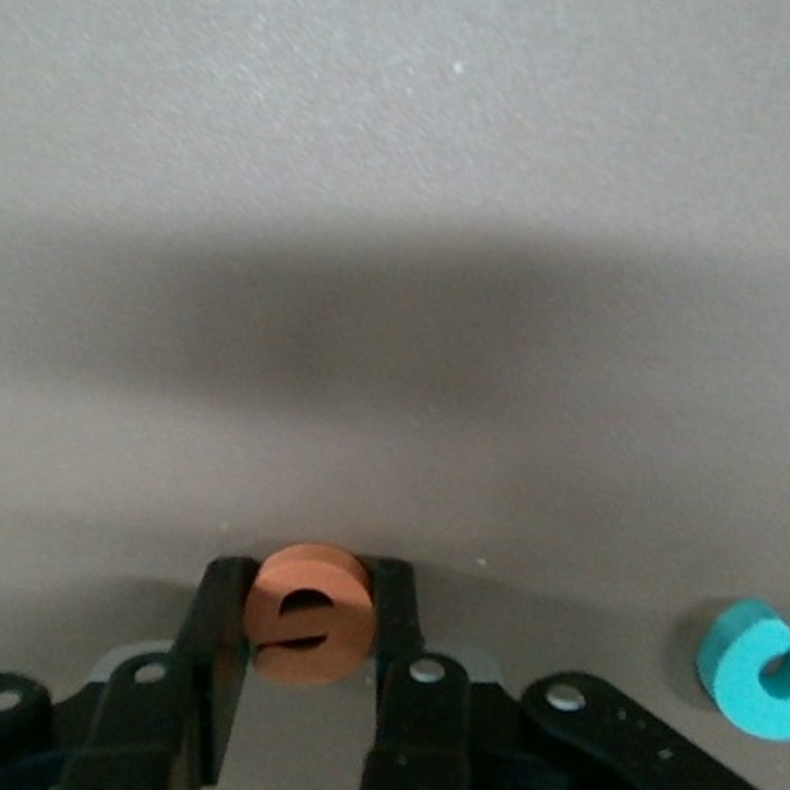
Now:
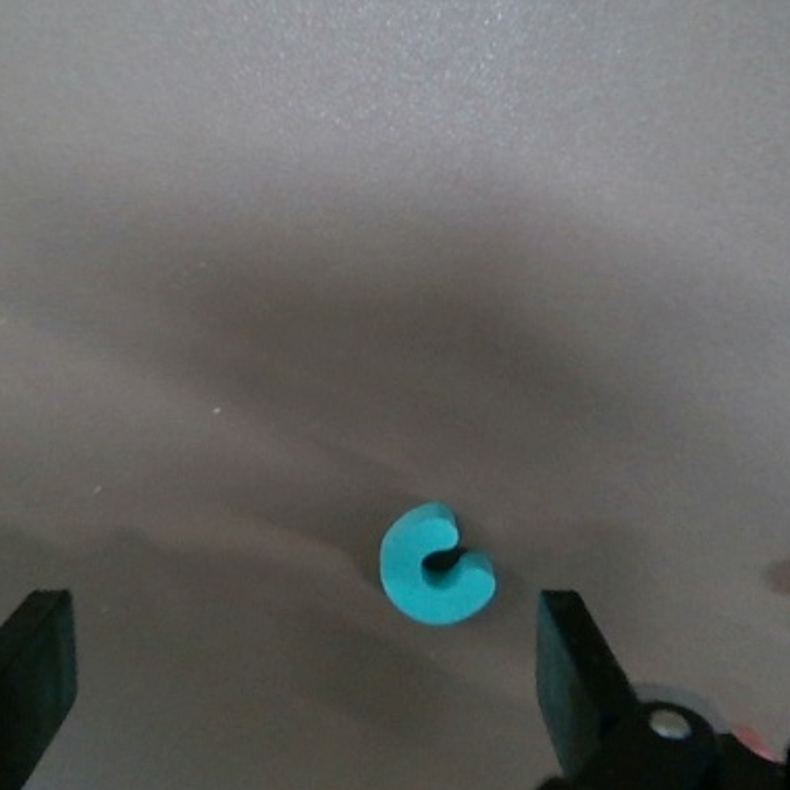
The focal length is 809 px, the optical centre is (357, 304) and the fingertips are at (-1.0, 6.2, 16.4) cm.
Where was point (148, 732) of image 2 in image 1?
out of view
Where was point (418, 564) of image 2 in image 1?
[756, 674]
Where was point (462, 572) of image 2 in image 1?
out of view
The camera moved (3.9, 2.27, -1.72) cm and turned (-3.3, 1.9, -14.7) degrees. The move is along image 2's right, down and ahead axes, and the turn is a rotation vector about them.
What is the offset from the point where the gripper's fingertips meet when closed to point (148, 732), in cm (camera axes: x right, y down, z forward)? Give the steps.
Same point in image 1: out of view, so can't triangulate
Depth ≈ 19.3 cm
Right of the camera = (x - centre x) × depth / focal length = (148 - 357) × 19.3 / 809 = -5.0 cm
Down from the camera = (y - centre y) × depth / focal length = (732 - 304) × 19.3 / 809 = 10.2 cm
From the fingertips = (right, down, depth) - fingertips = (-5.0, 10.2, 19.3) - (-1.0, 6.2, 16.4) = (-4.0, 4.0, 2.9) cm
Between the fingers? no
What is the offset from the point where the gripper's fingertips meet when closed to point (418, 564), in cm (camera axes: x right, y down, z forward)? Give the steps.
Same point in image 1: (756, 674)
Lens distortion: small
Corrected for the turn = (756, 674) rotated by (3.3, -1.9, 14.7) degrees = (617, 696)
Shift in x = 617 - 418 = 199 px
Pixels from centre = 617 - 357 = 260 px
Depth = (focal length × move right - pixels from centre × move ahead) / shift = (809 × 3.9 - 260 × (-1.72)) / 199 = (3155.1 - (-447.2)) / 199 = 3602.3 / 199 = 18.1 cm
Right of the camera = (x - centre x) × depth / focal length = (418 - 357) × 18.1 / 809 = 1.4 cm
Down from the camera = (y - centre y) × depth / focal length = (564 - 304) × 18.1 / 809 = 5.8 cm
From the fingertips = (right, down, depth) - fingertips = (1.4, 5.8, 18.1) - (-1.0, 6.2, 16.4) = (2.4, -0.4, 1.7) cm
Between the fingers? no
